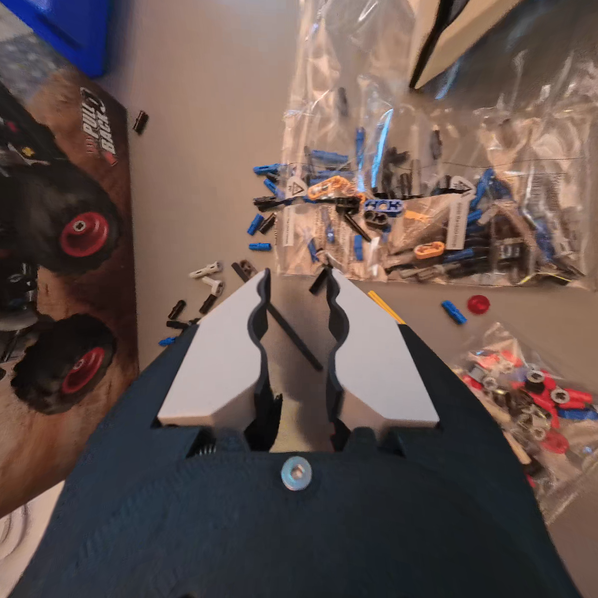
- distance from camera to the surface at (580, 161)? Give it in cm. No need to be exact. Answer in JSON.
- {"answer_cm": 14}
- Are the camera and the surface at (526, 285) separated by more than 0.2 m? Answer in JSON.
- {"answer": false}
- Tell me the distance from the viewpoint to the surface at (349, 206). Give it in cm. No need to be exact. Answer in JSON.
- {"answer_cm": 16}
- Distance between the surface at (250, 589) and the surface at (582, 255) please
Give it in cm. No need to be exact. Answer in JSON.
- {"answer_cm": 20}
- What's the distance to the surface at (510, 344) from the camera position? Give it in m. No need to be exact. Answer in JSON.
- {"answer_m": 0.14}
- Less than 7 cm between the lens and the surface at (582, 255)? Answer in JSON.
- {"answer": false}
